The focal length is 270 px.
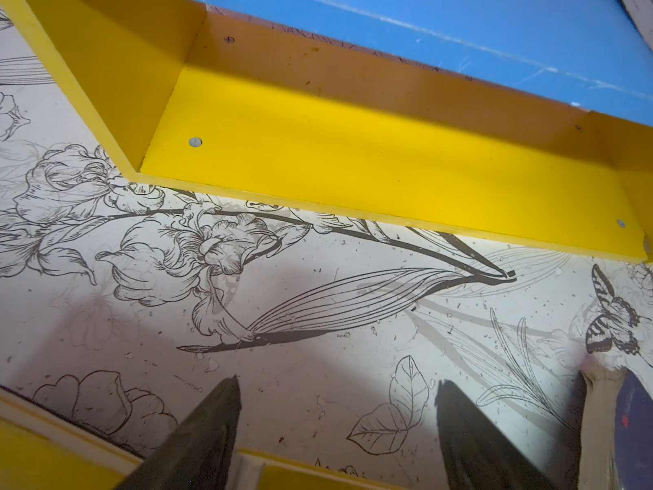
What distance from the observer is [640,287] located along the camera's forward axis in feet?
0.873

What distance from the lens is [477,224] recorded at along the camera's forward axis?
0.809 ft

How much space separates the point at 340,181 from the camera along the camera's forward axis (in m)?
0.238

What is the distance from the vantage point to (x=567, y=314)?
238 mm

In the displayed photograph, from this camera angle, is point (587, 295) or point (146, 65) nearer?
point (146, 65)

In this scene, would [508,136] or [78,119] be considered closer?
[78,119]

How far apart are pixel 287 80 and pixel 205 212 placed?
0.151 m

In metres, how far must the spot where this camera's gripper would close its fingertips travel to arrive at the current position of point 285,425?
0.098

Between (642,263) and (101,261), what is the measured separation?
0.495 meters

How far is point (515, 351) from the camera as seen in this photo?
21.6 centimetres

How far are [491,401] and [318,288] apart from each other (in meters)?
0.148

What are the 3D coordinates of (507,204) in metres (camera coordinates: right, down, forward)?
(0.178, -0.037, 0.262)

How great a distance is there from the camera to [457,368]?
7.97 inches

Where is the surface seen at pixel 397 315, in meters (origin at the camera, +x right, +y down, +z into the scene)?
(0.055, 0.051, 0.211)

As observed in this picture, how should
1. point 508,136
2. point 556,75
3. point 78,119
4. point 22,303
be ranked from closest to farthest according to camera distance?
point 556,75 < point 22,303 < point 78,119 < point 508,136

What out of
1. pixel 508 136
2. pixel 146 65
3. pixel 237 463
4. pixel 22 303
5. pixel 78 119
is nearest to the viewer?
pixel 237 463

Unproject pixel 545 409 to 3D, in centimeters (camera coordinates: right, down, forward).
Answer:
(16.5, 11.6, 20.2)

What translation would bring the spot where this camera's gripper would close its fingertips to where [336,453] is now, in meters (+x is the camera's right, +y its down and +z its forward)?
(0.004, 0.070, 0.075)

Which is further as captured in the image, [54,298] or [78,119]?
[78,119]

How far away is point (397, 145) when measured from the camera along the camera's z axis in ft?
0.869

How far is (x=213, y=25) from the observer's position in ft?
0.928

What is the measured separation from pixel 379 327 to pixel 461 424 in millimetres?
129

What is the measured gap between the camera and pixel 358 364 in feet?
0.631

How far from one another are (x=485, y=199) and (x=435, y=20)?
0.188m

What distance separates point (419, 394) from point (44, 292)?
25.0cm

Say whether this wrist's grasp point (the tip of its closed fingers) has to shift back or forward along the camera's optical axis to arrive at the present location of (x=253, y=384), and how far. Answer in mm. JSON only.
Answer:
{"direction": "forward", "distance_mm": 82}

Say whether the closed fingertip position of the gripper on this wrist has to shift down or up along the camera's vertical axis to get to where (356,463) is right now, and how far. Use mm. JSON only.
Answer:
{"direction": "down", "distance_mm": 76}
